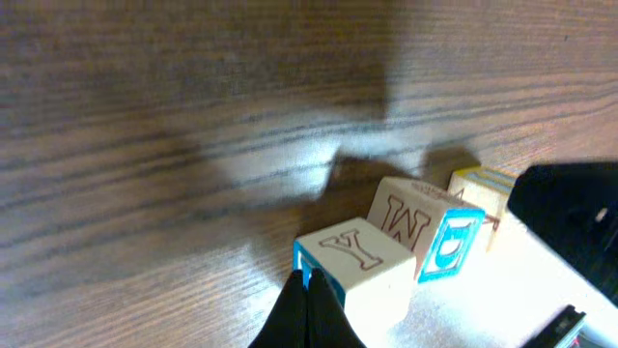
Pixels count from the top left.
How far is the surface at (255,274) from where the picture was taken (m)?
Somewhere near 0.109 meters.
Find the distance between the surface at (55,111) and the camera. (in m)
It's about 0.065 meters away.
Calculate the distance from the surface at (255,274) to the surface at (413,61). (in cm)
The distance is about 9.5 centimeters.
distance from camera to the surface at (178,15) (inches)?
Depth: 2.8 inches.
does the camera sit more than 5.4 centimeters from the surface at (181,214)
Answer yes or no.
yes
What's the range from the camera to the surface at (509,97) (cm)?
Approximately 15.9 centimeters.
